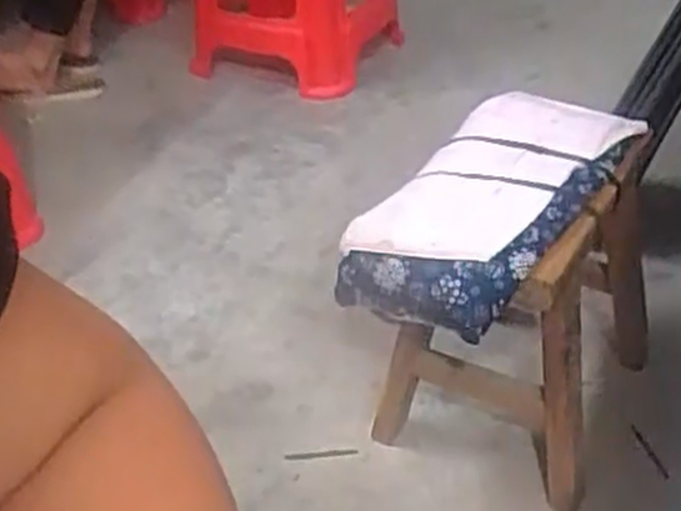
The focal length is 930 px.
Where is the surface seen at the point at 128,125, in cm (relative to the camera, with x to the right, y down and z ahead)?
(-37.7, -23.1, 164.7)

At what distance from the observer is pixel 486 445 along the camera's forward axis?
44.55 inches

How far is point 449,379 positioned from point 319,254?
399 mm

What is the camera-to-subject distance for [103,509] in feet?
0.924

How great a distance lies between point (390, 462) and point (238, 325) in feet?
1.013

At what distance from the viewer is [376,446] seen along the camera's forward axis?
1142 millimetres

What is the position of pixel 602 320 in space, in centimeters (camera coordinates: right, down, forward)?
(36.1, 8.9, 128.3)

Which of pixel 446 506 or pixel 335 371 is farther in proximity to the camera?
pixel 335 371

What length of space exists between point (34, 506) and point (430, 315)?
2.113 feet

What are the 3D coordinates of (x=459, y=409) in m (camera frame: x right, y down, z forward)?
(0.148, 0.191, 1.167)

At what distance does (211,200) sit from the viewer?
4.933 feet

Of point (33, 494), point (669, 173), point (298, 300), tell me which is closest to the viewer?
point (33, 494)

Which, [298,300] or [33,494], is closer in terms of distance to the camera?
[33,494]

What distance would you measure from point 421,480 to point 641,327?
38.7 cm

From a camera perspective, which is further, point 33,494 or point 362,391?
point 362,391

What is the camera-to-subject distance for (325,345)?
124.6cm

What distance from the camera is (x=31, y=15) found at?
170.8 cm

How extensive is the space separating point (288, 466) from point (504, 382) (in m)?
0.282

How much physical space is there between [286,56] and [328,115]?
13.3 centimetres

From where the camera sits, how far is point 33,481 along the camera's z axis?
0.279m

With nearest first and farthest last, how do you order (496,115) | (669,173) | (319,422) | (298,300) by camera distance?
(496,115) → (319,422) → (298,300) → (669,173)

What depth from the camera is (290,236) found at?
143.2cm

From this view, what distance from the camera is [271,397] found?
1190mm
